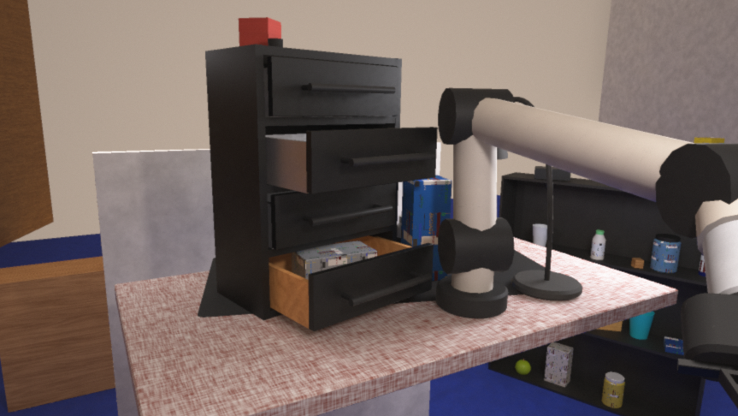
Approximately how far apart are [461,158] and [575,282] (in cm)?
33.5

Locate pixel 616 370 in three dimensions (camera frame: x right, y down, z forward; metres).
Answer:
(1.080, 0.708, 2.201)

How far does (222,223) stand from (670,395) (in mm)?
2078

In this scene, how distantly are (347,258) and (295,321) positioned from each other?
12.7cm

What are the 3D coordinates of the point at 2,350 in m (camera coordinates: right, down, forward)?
(-1.430, 0.555, 1.969)

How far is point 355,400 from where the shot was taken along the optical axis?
2.012 ft

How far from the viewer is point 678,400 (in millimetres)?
2065

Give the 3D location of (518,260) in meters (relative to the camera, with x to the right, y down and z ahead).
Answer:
(0.325, 0.114, 1.097)

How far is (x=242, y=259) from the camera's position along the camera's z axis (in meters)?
0.803

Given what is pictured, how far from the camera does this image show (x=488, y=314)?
0.793 meters

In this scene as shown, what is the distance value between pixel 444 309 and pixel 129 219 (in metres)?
0.753

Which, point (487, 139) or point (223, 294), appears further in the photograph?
point (223, 294)

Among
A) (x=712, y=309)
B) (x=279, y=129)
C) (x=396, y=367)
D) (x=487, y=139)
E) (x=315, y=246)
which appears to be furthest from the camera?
(x=279, y=129)

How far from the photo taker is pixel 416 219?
0.928 meters

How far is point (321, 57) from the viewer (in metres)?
0.773

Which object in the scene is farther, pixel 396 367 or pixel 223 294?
pixel 223 294

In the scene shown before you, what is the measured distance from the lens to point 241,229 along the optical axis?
79.2 centimetres

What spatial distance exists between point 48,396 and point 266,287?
1871 millimetres

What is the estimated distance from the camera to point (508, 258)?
797 mm

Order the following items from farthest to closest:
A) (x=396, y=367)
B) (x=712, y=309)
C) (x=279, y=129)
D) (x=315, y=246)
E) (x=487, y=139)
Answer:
(x=279, y=129) > (x=315, y=246) > (x=487, y=139) > (x=396, y=367) > (x=712, y=309)

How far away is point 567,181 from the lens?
81.75 inches

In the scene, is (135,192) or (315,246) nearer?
(315,246)

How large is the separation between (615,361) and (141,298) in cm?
204.8
